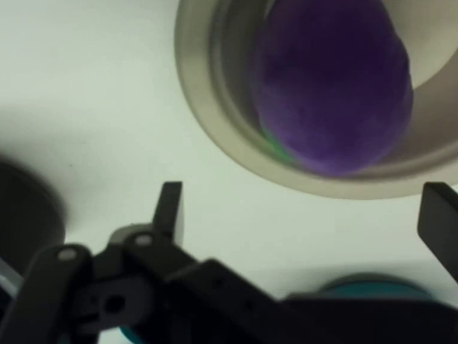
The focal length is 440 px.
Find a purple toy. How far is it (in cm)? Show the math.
Location: (331, 85)
Edges: (257, 112), (399, 40)
Size in the image = sqrt((399 - 257)^2 + (112 - 40)^2) = 159 px
True size ≈ 5.8 cm
Distance = focal length * true size / size in the image = 440 * 5.8 / 159 = 16.1 cm
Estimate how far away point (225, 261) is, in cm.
35.1
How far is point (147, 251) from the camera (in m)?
0.111
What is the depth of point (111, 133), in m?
0.269
